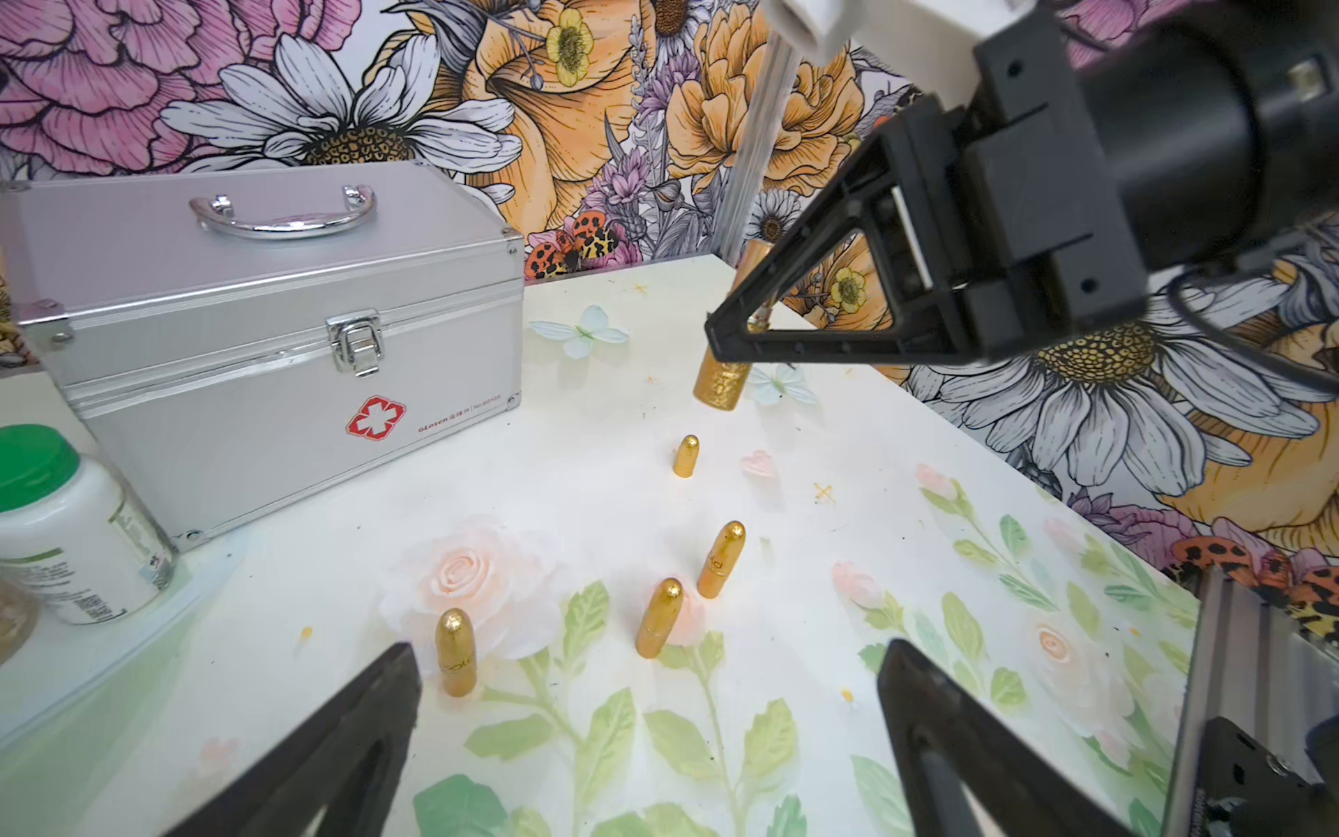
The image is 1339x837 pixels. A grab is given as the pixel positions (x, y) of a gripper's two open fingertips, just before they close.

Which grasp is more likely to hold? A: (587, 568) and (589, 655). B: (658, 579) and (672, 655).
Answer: B

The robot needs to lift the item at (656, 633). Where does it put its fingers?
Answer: [[634, 601], [690, 631]]

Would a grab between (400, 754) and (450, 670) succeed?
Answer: No

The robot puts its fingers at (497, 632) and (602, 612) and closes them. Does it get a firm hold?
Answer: No

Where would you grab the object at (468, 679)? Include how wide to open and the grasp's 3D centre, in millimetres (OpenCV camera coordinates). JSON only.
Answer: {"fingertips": [[404, 654], [506, 649]], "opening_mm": 52, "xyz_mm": [-108, 126, 255]}

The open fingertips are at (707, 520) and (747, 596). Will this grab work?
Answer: Yes

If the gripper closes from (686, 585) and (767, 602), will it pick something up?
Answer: No

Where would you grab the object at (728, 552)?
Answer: [[698, 541], [748, 573]]

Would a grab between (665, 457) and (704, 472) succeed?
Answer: Yes

